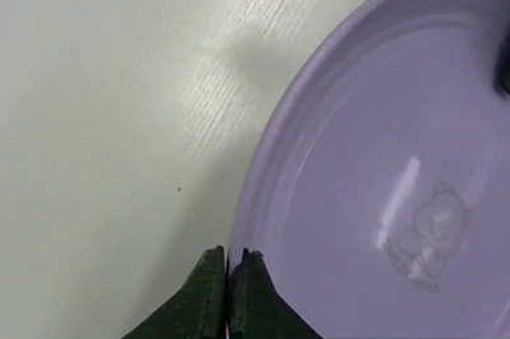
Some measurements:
the bear drawing at column 429, row 239 distance from the plate at column 422, row 204 (metres):
0.015
the bear drawing at column 429, row 239 len (metres):
0.035
